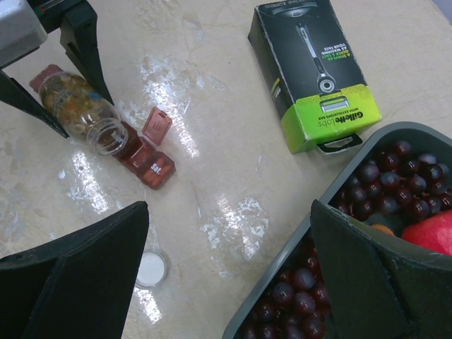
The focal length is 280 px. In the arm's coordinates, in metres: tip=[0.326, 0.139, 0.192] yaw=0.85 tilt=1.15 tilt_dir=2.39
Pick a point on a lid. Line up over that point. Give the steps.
Lid: pixel (157, 125)
Spot straight below the gripper: (217, 230)
Gap right in the picture ≈ -0.069 m
Gap up in the picture ≈ 0.112 m
Picture right, in the arm's axes = (cos(yaw), sin(yaw)) = (cos(0.85), sin(0.85)) = (0.660, 0.751)
Picture up, in the arm's axes = (-sin(yaw), cos(yaw)) = (-0.751, 0.660)
Move = gap right * picture right + gap up * picture up = -0.069 * (0.660, 0.751) + 0.112 * (-0.751, 0.660) = (-0.130, 0.022) m
Goal = tip + move = (0.326, 0.139) + (-0.130, 0.022) = (0.196, 0.161) m
Distance to move = sqrt((-0.130)^2 + 0.022^2) = 0.132 m
Lined up to begin with (within 0.02 m)? 0.132 >= 0.02, so no
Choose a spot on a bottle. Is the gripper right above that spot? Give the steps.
Bottle: pixel (92, 120)
Spot straight below the gripper: (217, 230)
Gap right in the picture ≈ -0.122 m
Gap up in the picture ≈ 0.095 m
Picture right, in the arm's axes = (cos(yaw), sin(yaw)) = (cos(0.85), sin(0.85)) = (0.660, 0.751)
Picture up, in the arm's axes = (-sin(yaw), cos(yaw)) = (-0.751, 0.660)
Move = gap right * picture right + gap up * picture up = -0.122 * (0.660, 0.751) + 0.095 * (-0.751, 0.660) = (-0.152, -0.029) m
Goal = tip + move = (0.326, 0.139) + (-0.152, -0.029) = (0.174, 0.110) m
Distance to move = sqrt((-0.152)^2 + (-0.029)^2) = 0.155 m
Lined up (within 0.02 m)? 0.155 >= 0.02, so no
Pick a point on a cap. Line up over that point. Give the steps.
Cap: pixel (151, 275)
Spot straight below the gripper: (217, 230)
Gap right in the picture ≈ -0.070 m
Gap up in the picture ≈ -0.049 m
Picture right, in the arm's axes = (cos(yaw), sin(yaw)) = (cos(0.85), sin(0.85)) = (0.660, 0.751)
Picture up, in the arm's axes = (-sin(yaw), cos(yaw)) = (-0.751, 0.660)
Move = gap right * picture right + gap up * picture up = -0.070 * (0.660, 0.751) + (-0.049) * (-0.751, 0.660) = (-0.009, -0.085) m
Goal = tip + move = (0.326, 0.139) + (-0.009, -0.085) = (0.317, 0.054) m
Distance to move = sqrt((-0.009)^2 + (-0.085)^2) = 0.085 m
Lined up to begin with (within 0.02 m)? 0.085 >= 0.02, so no
